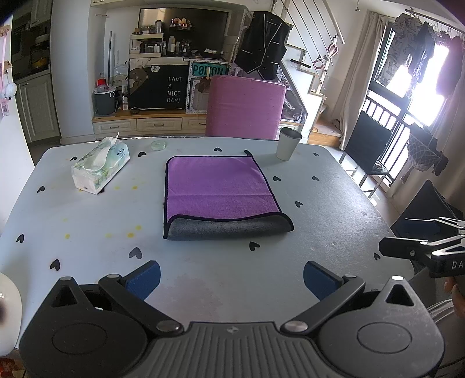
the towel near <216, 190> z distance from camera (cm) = 57
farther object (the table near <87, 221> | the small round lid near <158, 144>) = small round lid
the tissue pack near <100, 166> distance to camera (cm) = 48
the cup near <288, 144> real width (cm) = 7
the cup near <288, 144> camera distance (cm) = 70
